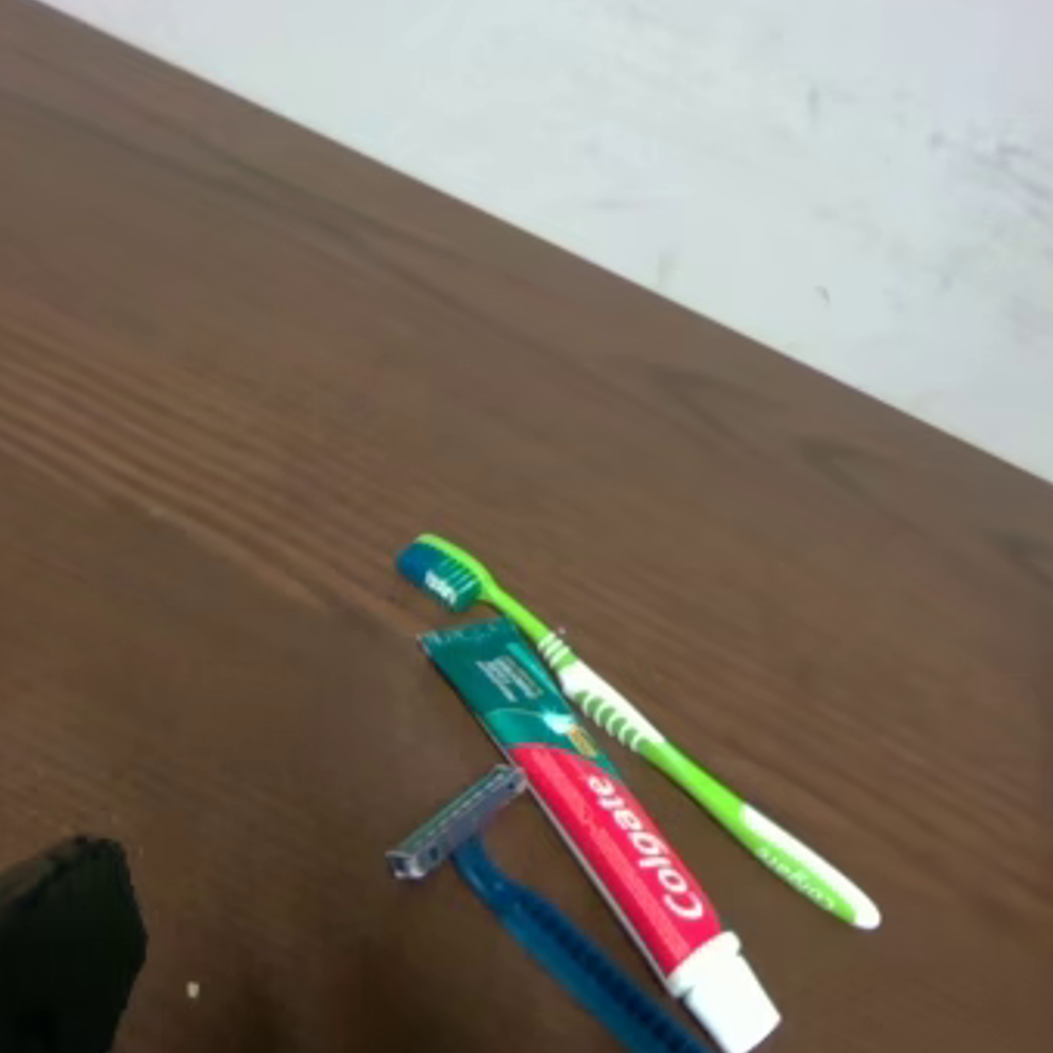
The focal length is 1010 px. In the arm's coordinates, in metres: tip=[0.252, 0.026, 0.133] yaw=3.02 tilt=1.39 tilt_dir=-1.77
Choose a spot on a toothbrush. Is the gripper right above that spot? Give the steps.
Toothbrush: at (436, 560)
Going straight down, the gripper lands: below the picture
Offset right in the picture ≈ 0.000 m
Offset up in the picture ≈ 0.204 m
Picture right, in the arm's axes = (cos(yaw), sin(yaw)) = (cos(3.02), sin(3.02)) = (-0.993, 0.121)
Picture up, in the arm's axes = (-sin(yaw), cos(yaw)) = (-0.121, -0.993)
Move = offset right · picture right + offset up · picture up = 0.000 · (-0.993, 0.121) + 0.204 · (-0.121, -0.993) = (-0.025, -0.203) m
Goal = tip + move = (0.252, 0.026) + (-0.025, -0.203) = (0.227, -0.177) m
Distance to move = √((-0.025)² + (-0.203)²) = 0.205 m
Lined up (within 0.02 m)? 0.205 ≥ 0.02, so no
